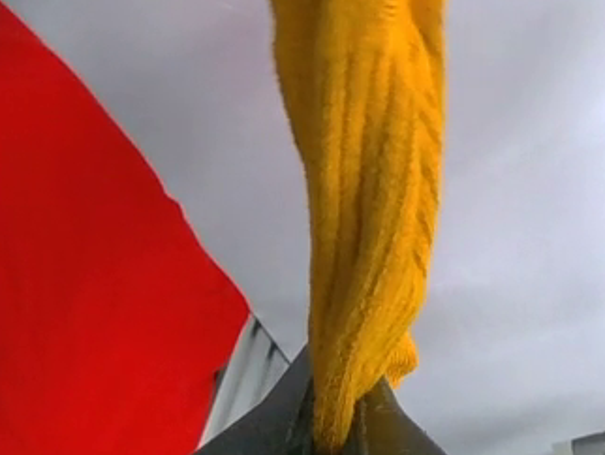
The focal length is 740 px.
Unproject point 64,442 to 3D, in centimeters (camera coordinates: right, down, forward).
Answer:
(-12.5, 11.4, 39.4)

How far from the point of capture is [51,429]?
389 millimetres

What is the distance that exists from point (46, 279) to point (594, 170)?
376 mm

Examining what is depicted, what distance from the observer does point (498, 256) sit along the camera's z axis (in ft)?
1.922

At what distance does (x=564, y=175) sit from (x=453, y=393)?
26.3 centimetres

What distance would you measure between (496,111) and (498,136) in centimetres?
2.0

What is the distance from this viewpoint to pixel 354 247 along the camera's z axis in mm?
97

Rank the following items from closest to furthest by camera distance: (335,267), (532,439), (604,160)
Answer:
1. (335,267)
2. (604,160)
3. (532,439)

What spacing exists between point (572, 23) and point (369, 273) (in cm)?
42.5

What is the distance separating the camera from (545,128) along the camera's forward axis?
51.0 cm

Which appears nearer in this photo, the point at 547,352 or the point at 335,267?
the point at 335,267

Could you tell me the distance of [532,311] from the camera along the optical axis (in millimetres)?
616

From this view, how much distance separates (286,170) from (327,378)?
0.473 m

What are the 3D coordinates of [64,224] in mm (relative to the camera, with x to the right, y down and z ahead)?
(-131, -1, 424)

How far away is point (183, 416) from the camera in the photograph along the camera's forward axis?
18.74 inches

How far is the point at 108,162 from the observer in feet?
1.515

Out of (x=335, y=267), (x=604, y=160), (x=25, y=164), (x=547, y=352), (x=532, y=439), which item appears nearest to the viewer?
(x=335, y=267)

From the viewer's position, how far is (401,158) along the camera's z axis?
0.099 m

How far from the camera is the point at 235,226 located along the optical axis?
2.005ft

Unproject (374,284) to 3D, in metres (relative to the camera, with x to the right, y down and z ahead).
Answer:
(0.010, 0.008, 0.096)

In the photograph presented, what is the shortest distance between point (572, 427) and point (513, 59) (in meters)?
0.400

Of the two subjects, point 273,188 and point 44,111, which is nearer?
point 44,111

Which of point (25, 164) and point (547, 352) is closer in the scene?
point (25, 164)
